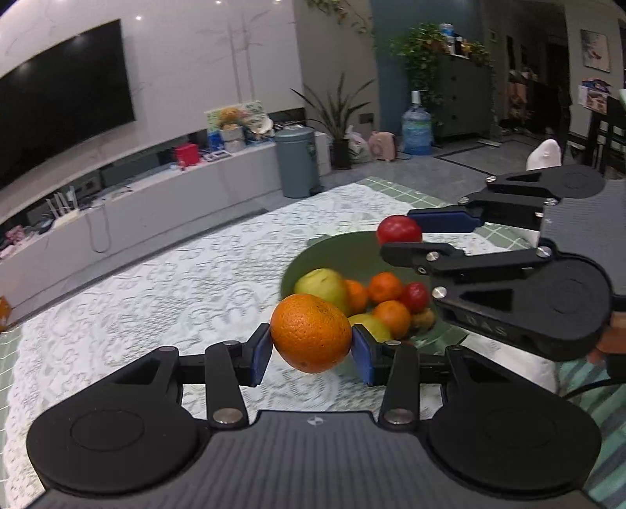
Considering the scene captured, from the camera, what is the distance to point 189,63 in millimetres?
1405

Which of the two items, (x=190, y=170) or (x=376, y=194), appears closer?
(x=376, y=194)

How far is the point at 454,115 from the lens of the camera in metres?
2.43

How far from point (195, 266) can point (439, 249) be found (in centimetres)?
45.3

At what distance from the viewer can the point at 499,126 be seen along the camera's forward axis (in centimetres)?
298.4

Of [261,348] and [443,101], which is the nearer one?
[261,348]

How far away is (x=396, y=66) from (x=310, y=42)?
0.90 metres

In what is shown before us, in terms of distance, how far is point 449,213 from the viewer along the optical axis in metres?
0.17

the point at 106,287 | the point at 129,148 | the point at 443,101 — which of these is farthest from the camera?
the point at 443,101

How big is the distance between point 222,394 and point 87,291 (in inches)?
23.58

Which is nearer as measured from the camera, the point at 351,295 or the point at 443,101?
the point at 351,295

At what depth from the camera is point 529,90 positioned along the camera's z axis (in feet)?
10.48

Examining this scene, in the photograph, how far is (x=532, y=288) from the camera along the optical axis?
0.309 feet

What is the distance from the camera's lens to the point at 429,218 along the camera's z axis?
182mm

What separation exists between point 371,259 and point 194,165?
5.142 feet

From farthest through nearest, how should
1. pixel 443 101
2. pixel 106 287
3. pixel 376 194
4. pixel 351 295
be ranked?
pixel 443 101 > pixel 376 194 > pixel 106 287 > pixel 351 295

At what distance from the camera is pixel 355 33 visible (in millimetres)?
1843

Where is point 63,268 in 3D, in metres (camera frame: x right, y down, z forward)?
(-1.495, 0.041, 1.264)

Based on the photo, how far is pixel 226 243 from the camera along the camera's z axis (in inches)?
21.85

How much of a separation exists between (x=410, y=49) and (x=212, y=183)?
2085 mm

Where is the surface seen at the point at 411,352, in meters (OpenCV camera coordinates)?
(0.034, 0.032, 0.096)

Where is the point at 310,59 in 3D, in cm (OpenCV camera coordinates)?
(-3.0, -150.2, 180.3)

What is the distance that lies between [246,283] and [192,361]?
35.8 cm
